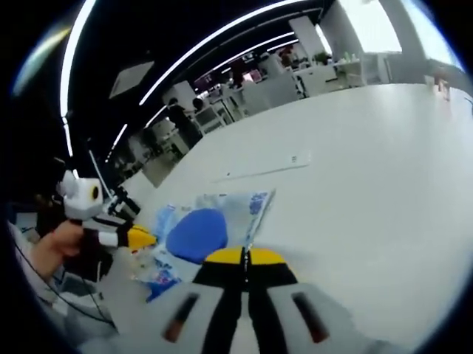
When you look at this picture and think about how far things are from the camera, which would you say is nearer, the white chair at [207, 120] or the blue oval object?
The blue oval object.
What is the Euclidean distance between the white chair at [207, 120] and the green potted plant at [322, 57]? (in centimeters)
260.3 cm.
